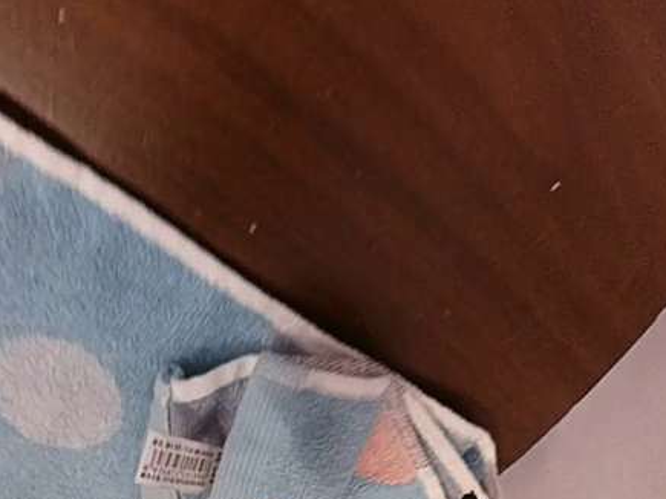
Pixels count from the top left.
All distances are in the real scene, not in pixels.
Query: I'd like to know the distance between the spot at pixel [605, 68] and the spot at pixel [204, 430].
Result: Around 0.172 m.
Query: Check which of the spot at pixel [385, 2] and the spot at pixel [233, 401] is farther from the camera.
Result: The spot at pixel [233, 401].
Query: Guess how far the spot at pixel [605, 68] is from the lens.
Result: Around 0.148 m.
Query: I'm trying to figure out how much farther back the spot at pixel [378, 280] is than the spot at pixel [143, 293]. Any idea?
Result: Around 0.024 m.
Query: I'd like the distance from the camera to the spot at pixel [133, 288].
Result: Around 0.135 m.
Query: What's the distance from my viewpoint to the spot at pixel [204, 430]?
Result: Around 0.146 m.
